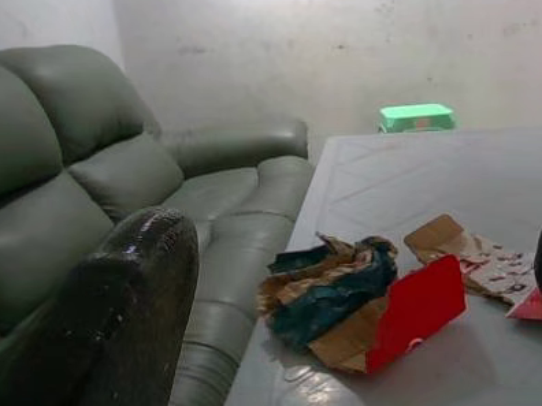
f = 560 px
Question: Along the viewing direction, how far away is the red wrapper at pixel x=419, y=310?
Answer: The depth of the red wrapper at pixel x=419, y=310 is 0.375 metres.

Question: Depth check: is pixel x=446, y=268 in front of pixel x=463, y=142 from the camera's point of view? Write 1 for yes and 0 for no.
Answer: 1

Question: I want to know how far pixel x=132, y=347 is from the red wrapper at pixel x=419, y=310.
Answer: In the real scene, pixel x=132, y=347 and the red wrapper at pixel x=419, y=310 are separated by 0.330 metres, point to point.

